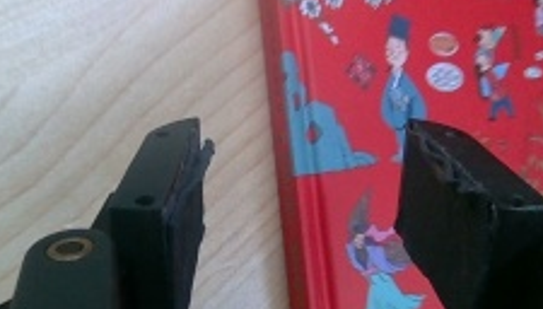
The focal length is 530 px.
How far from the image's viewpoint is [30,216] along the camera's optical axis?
0.127 meters

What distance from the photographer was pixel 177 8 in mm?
153

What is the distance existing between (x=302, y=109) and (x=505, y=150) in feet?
0.294

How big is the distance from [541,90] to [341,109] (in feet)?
0.332

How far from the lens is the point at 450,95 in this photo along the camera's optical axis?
0.188 meters

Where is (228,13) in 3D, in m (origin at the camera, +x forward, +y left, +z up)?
(0.161, 0.014, 0.043)

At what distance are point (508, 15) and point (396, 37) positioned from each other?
61 mm

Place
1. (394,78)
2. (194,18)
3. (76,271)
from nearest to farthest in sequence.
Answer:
(76,271) < (194,18) < (394,78)

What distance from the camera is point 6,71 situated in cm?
12.8

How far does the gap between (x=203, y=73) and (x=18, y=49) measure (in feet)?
0.166

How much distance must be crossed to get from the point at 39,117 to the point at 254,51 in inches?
2.64

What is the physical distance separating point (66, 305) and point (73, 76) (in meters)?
0.090

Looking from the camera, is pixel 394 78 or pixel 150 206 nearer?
pixel 150 206

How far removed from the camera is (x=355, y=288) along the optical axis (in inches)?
6.21

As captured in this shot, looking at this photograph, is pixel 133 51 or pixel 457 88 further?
pixel 457 88

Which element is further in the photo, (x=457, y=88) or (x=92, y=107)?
(x=457, y=88)

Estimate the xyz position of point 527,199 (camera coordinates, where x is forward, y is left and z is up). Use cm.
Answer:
(7.5, -3.6, -0.6)

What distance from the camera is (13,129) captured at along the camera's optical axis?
0.127 m

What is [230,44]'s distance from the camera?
160mm

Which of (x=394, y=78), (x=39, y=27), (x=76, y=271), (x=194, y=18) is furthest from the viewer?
(x=394, y=78)

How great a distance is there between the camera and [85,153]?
135 millimetres

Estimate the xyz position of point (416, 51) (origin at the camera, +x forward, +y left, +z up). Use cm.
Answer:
(18.2, -5.0, 3.5)

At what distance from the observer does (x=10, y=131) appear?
0.127 meters
